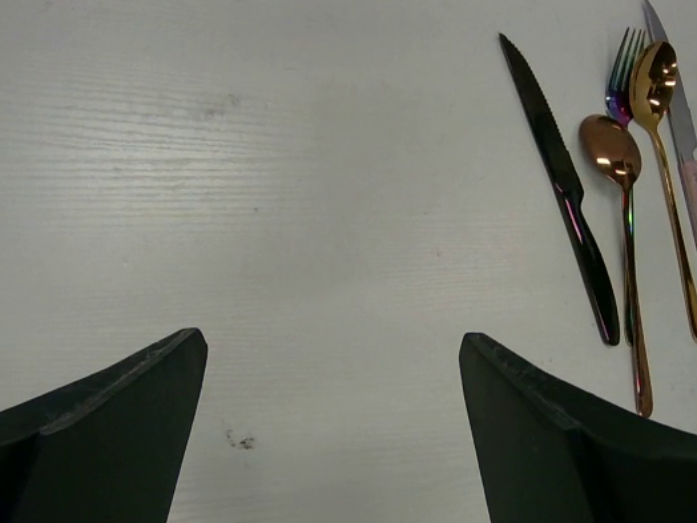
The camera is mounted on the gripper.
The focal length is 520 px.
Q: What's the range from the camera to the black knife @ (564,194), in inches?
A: 13.3 inches from the camera.
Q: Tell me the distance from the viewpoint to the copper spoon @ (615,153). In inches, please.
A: Its depth is about 13.4 inches.
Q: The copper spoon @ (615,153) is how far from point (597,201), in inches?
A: They're about 1.3 inches apart.
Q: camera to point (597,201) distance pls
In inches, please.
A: I'd say 13.7 inches.
